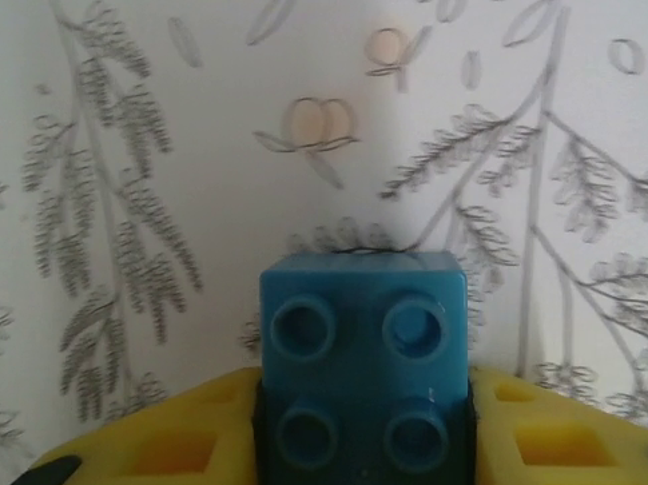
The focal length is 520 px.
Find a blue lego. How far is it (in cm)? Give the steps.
Location: (366, 425)
Edges: (262, 389), (468, 389)
Size in the image = 468 - 262 = 206 px
Physical size ≈ 3.1 cm
Depth = focal length · physical size / size in the image = 520 · 3.1 / 206 = 7.8 cm
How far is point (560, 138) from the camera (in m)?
0.092
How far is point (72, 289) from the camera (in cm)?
10.9
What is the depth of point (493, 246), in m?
0.094
